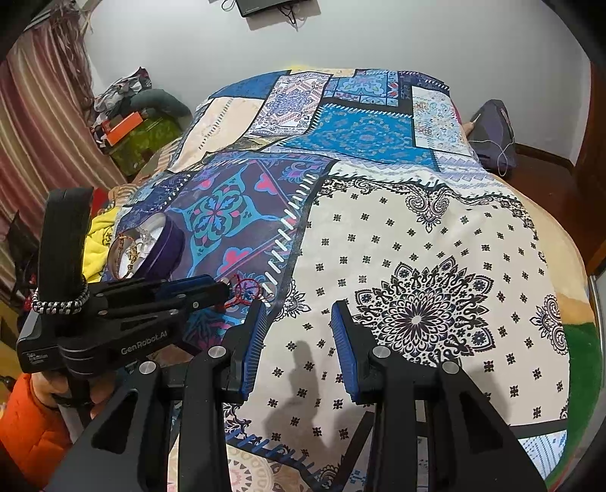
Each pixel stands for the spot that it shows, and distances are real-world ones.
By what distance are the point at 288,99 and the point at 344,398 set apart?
66.4cm

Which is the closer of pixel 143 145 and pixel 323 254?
pixel 323 254

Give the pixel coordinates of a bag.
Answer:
(492, 129)

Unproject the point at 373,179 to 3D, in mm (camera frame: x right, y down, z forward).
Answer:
(80, -74, 226)

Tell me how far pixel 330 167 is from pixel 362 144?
18.7 centimetres

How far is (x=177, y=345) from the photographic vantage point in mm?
173

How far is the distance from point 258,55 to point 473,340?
1.552m

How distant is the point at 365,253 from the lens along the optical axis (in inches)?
7.27

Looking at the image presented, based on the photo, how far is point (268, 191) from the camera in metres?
0.238

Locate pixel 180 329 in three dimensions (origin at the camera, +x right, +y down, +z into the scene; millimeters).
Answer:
(-66, 45, 118)

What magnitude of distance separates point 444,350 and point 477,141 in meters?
1.290

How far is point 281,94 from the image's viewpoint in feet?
1.830

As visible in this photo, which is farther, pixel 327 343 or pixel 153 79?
pixel 153 79

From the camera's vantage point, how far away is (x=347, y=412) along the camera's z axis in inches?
4.00

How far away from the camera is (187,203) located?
273 millimetres

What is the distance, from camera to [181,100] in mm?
1325

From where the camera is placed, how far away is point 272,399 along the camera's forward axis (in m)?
0.137

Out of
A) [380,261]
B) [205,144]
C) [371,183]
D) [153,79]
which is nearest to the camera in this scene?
[380,261]
